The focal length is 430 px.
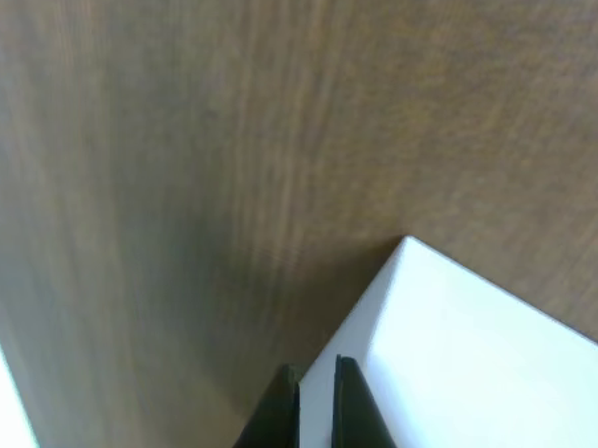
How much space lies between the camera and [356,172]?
0.534 ft

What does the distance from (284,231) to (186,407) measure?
0.612ft

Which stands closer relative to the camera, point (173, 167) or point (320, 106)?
point (320, 106)

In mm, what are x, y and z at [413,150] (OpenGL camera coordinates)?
(40, 26, -150)

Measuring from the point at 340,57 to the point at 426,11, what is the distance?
30mm

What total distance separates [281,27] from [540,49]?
8.0 cm

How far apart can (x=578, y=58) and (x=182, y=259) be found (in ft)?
0.608

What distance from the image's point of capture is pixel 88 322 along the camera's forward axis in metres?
0.296

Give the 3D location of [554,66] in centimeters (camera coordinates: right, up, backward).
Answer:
(7.4, 4.5, -12.3)

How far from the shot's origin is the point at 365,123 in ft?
0.499

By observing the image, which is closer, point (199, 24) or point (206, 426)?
point (199, 24)

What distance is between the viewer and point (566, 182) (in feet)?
0.448

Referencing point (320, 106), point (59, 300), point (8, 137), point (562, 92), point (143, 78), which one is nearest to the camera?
point (562, 92)

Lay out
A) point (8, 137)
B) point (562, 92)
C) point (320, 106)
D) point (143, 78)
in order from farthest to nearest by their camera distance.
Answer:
point (8, 137)
point (143, 78)
point (320, 106)
point (562, 92)

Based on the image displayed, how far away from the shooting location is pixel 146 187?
208 mm

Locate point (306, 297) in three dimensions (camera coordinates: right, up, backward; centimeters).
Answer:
(0.4, -3.5, -20.4)

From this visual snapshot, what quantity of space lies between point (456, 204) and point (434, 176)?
13 mm

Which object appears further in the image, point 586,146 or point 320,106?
point 320,106

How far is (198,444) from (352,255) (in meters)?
0.234

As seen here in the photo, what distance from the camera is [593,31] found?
116mm

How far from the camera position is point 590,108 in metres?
0.124

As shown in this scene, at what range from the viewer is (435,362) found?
123 mm

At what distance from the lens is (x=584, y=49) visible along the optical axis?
118 mm
